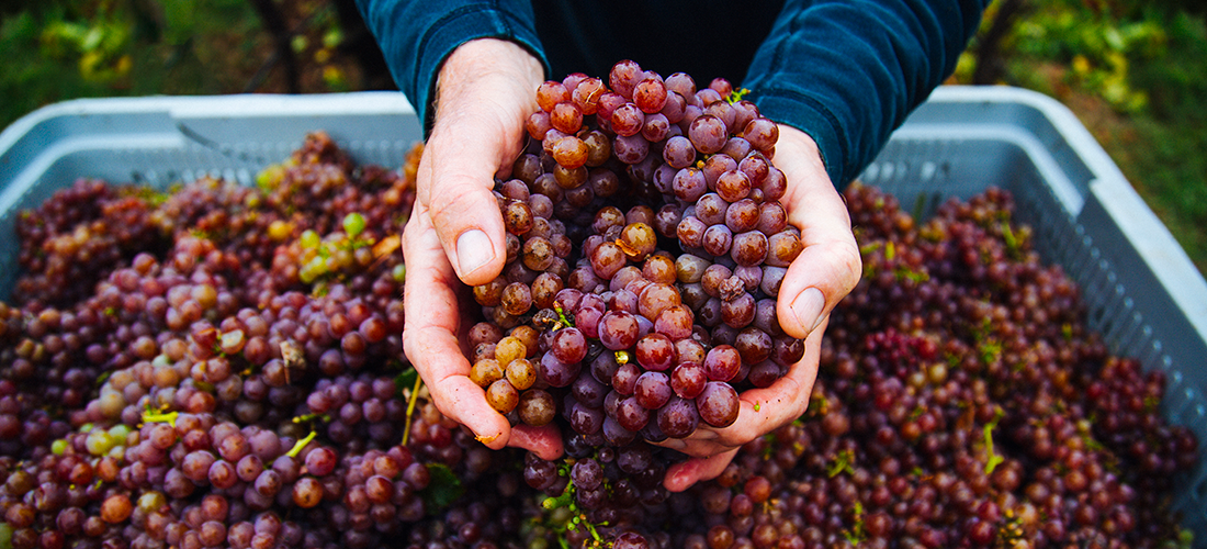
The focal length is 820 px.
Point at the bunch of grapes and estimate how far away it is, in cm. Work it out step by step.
Location: (634, 271)
Edge pixels: (587, 507), (680, 73)
Span in the image = √((680 - 587)² + (507 - 73)²) = 444 px
True span ≈ 22.0 cm
Depth = focal length · true span / span in the image = 820 · 22.0 / 444 = 40.6 cm
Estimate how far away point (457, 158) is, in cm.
41.5
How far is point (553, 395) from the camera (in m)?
0.41
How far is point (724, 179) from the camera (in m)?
0.40
